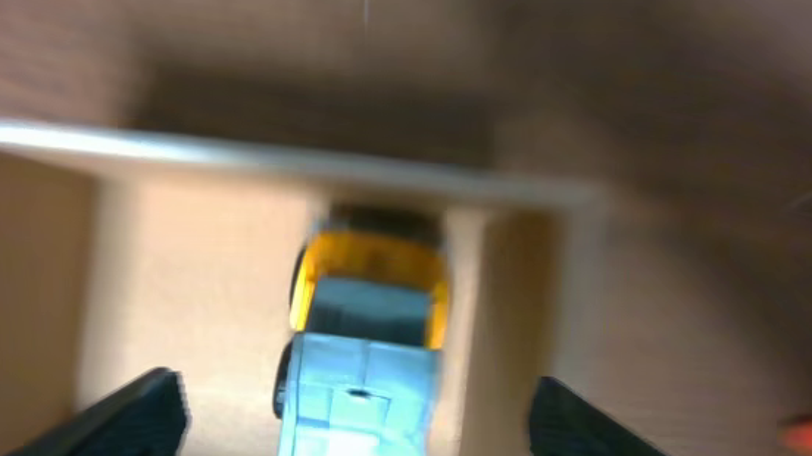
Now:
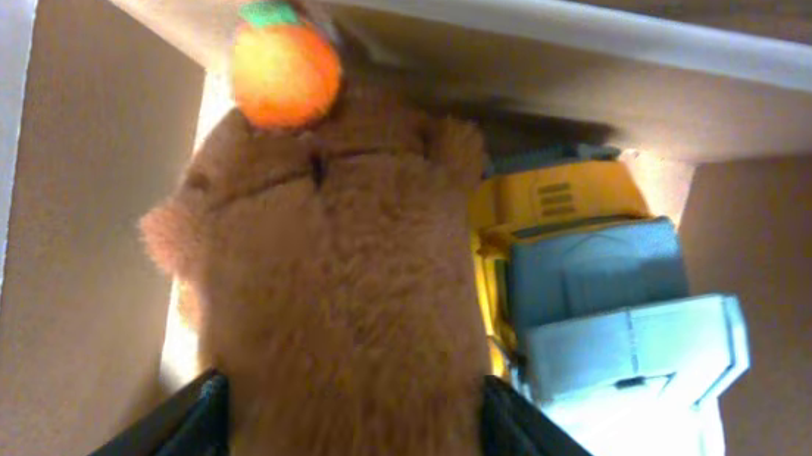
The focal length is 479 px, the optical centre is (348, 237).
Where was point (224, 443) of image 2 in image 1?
on the gripper
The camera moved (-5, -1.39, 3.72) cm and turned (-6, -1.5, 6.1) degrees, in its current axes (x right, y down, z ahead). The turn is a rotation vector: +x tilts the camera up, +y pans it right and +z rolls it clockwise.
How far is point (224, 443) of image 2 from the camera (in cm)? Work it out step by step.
In image 1: it moves with the camera, so can't triangulate
Estimated depth ≈ 9.1 cm
